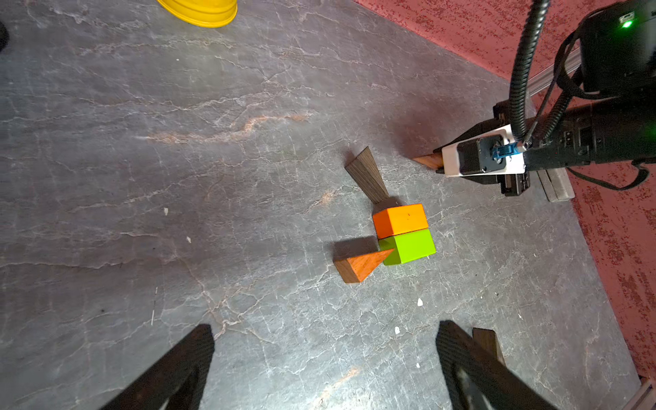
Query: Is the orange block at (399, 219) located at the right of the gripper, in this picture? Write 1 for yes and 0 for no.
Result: 1
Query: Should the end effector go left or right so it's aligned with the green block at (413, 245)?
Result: right
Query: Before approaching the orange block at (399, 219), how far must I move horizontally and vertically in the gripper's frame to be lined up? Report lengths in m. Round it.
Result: right: 0.09 / down: 0.05
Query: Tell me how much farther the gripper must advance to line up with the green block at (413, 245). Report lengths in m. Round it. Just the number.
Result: 0.16
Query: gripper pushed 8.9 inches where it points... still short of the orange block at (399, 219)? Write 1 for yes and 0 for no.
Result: 0
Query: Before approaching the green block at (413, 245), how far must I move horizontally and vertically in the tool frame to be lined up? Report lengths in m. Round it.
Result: right: 0.10 / down: 0.07
